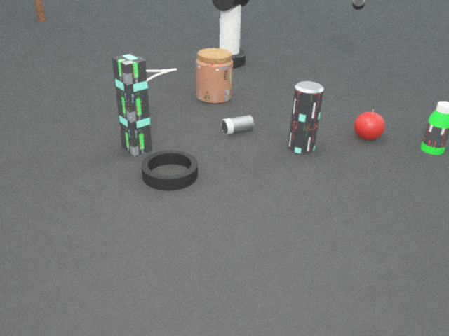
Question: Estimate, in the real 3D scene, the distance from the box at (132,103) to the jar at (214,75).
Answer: ~11.5 inches

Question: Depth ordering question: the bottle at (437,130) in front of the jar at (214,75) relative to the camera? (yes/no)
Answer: Yes

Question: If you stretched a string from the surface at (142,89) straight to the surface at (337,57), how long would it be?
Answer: ~33.0 inches

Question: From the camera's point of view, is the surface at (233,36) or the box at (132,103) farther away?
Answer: The surface at (233,36)

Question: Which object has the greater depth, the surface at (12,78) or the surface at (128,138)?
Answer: The surface at (12,78)

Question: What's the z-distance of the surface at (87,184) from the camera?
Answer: ~28.8 inches

